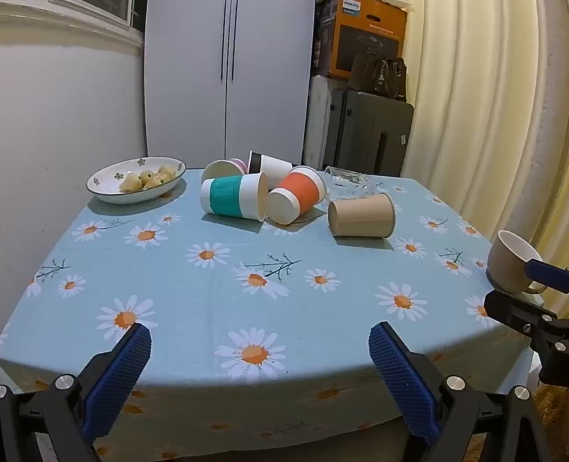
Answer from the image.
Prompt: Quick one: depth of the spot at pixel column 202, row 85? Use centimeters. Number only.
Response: 139.5

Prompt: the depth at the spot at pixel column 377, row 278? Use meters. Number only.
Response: 0.328

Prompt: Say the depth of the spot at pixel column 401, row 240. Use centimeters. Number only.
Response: 41.3

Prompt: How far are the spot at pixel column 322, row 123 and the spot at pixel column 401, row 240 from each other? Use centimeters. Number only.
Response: 126.2

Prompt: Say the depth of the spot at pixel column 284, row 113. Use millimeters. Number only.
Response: 1596

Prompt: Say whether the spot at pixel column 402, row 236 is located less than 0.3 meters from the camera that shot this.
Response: No.

